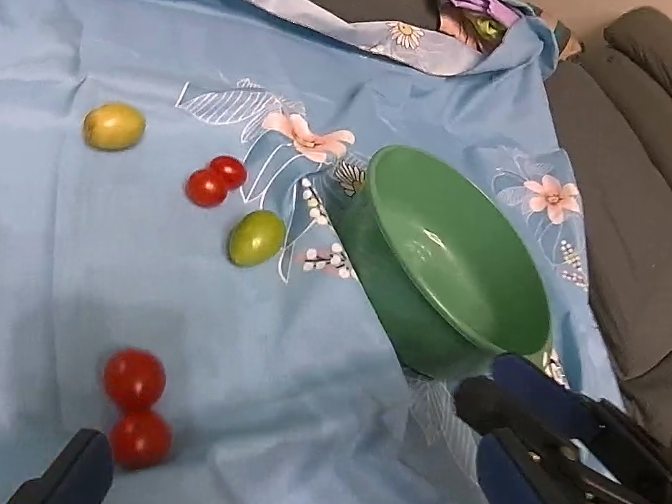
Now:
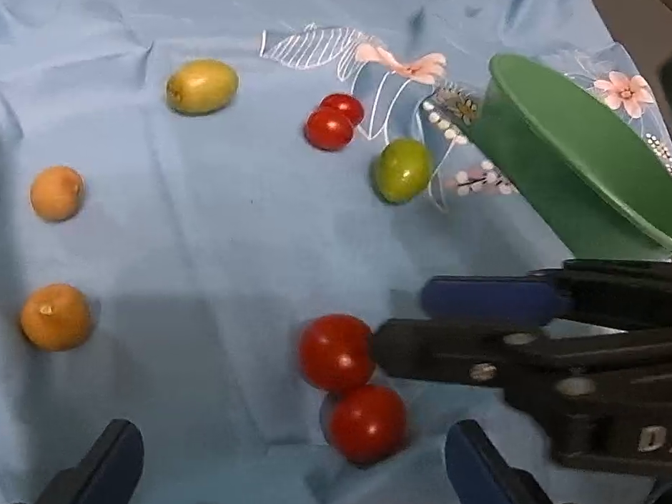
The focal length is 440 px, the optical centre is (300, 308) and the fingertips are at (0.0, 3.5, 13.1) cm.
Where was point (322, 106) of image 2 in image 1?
[208, 166]
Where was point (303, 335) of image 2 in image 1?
[109, 359]
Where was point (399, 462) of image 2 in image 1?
[154, 474]
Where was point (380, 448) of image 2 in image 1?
[142, 459]
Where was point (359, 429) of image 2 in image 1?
[129, 440]
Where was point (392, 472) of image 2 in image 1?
[145, 480]
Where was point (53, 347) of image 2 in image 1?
out of view
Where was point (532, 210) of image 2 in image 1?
[364, 296]
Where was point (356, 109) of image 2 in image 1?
[238, 174]
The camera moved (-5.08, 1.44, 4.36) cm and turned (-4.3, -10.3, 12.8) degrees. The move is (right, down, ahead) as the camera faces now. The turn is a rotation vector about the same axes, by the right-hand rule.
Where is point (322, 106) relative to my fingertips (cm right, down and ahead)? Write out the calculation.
In image 1: (208, 166)
Lens distortion: too large to triangulate
Estimated depth ≈ 25.8 cm
Right of the camera ≈ 1.3 cm
Down from the camera ≈ -12.8 cm
From the fingertips = (right, down, depth) - fingertips = (1.3, -12.8, 25.8) - (0.0, 3.5, 13.1) = (1.3, -16.3, 12.7) cm
Would the fingertips close on that exact spot? no
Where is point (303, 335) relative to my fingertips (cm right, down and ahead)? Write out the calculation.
In image 1: (109, 359)
Lens distortion: too large to triangulate
Estimated depth ≈ 16.9 cm
Right of the camera = (x - centre x) · depth / focal length = (303 - 300) · 16.9 / 440 = 0.1 cm
Down from the camera = (y - centre y) · depth / focal length = (335 - 308) · 16.9 / 440 = 1.0 cm
From the fingertips = (right, down, depth) - fingertips = (0.1, 1.0, 16.9) - (0.0, 3.5, 13.1) = (0.1, -2.5, 3.8) cm
Would the fingertips close on that exact spot? no
